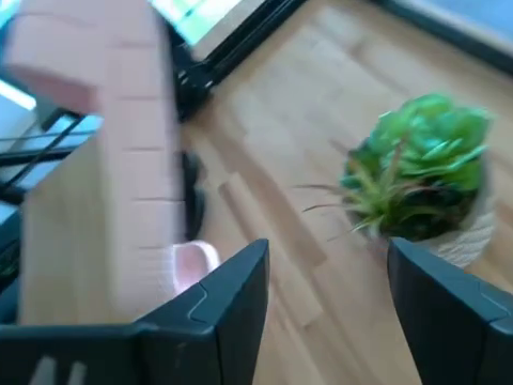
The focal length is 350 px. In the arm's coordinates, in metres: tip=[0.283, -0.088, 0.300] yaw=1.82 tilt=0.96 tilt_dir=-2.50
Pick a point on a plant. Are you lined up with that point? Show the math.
Plant: pixel (420, 170)
Where the gripper would land if lowered straight down: (453, 341)
Offset right in the picture ≈ 0.016 m (as if seen from straight overhead; perspective puts the point's pixel left of the landing spot)
Offset up in the picture ≈ 0.106 m
Picture right, in the arm's axes = (cos(yaw), sin(yaw)) = (cos(1.82), sin(1.82)) = (-0.247, 0.969)
Picture up, in the arm's axes = (-sin(yaw), cos(yaw)) = (-0.969, -0.247)
Move = offset right * picture right + offset up * picture up = 0.016 * (-0.247, 0.969) + 0.106 * (-0.969, -0.247) = (-0.107, -0.011) m
Goal = tip + move = (0.283, -0.088) + (-0.107, -0.011) = (0.176, -0.099) m
Length of the move = sqrt((-0.107)^2 + (-0.011)^2) = 0.108 m
Lined up (within 0.02 m)? 0.108 >= 0.02, so no
